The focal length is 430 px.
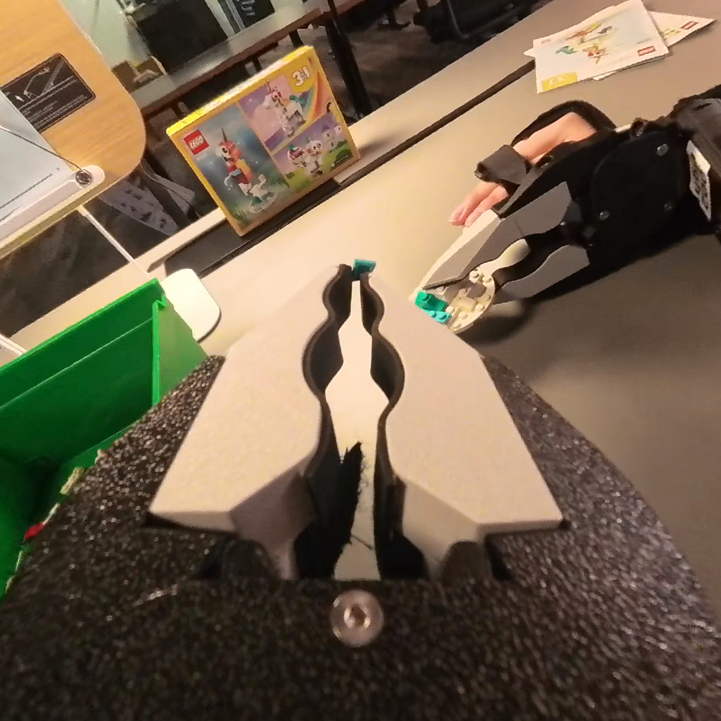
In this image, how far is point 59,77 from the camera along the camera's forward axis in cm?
33.3

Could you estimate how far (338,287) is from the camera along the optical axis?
0.124m

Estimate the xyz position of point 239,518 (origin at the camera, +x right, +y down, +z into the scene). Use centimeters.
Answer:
(-1.8, 2.3, 6.6)

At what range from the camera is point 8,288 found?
3201 millimetres

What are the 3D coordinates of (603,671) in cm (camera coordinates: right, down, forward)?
(2.6, 3.3, 5.0)

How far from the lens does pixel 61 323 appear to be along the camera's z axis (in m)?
0.579

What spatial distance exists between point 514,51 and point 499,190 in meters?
0.484

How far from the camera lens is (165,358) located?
25.9 centimetres

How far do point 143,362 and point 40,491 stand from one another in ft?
0.483

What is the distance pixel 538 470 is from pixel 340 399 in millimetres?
244

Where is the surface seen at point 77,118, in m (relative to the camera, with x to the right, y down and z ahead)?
(-0.245, -0.211, 0.346)

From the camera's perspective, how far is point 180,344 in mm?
299

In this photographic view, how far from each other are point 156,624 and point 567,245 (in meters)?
0.280

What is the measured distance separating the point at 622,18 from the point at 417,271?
0.468 metres

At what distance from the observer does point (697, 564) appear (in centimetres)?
18.9

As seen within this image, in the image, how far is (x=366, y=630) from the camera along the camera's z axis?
55 mm

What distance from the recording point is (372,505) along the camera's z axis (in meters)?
0.257

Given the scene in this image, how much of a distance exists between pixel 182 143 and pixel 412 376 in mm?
478
